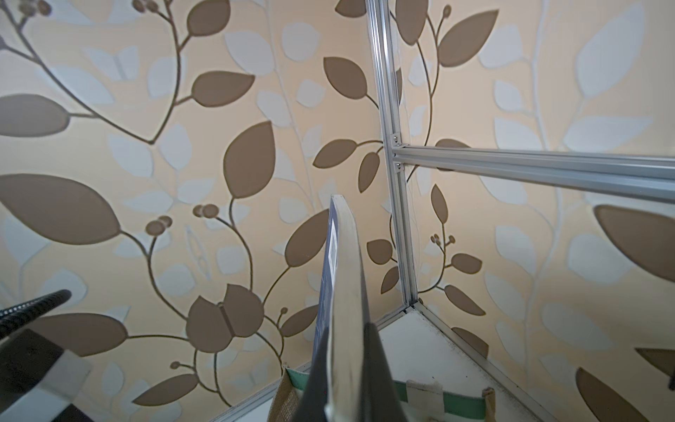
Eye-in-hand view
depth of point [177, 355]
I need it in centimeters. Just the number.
50.4
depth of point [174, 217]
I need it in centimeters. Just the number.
44.8
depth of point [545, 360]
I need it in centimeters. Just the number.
40.0
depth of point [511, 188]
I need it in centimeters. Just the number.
37.3
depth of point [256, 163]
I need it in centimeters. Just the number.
48.9
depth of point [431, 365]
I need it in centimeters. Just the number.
52.4
